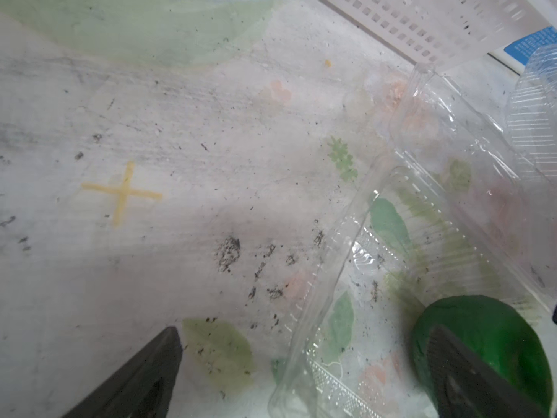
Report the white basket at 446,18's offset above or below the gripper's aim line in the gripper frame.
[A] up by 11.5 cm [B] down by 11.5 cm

[A]

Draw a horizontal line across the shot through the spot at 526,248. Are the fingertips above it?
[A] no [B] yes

[A]

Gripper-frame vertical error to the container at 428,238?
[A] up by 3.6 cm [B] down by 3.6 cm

[B]

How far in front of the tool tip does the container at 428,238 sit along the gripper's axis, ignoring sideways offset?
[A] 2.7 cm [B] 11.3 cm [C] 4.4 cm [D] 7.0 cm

[B]

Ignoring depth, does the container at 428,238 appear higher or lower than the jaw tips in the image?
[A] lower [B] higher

[B]

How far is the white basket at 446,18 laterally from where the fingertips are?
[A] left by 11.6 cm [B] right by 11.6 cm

[B]

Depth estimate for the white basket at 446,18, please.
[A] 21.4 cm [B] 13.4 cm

[A]

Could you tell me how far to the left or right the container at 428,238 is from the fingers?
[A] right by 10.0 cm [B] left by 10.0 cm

[A]

